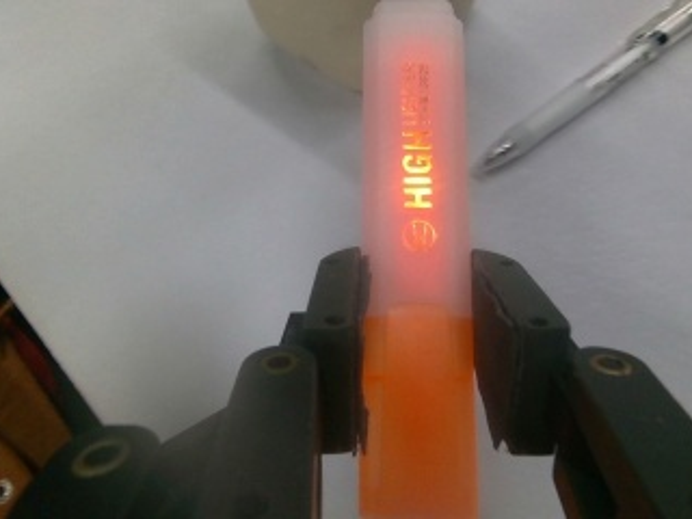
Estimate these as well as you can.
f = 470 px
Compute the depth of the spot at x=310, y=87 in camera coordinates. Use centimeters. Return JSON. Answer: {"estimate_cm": 20.8}
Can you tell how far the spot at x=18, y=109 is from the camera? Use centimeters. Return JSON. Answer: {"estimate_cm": 22.8}
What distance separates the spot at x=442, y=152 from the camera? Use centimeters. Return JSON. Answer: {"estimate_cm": 8.9}
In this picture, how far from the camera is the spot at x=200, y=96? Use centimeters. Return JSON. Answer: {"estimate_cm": 21.5}
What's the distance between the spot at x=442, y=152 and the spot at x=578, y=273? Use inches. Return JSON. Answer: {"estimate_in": 3.9}
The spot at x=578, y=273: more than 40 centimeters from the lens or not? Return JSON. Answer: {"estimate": false}
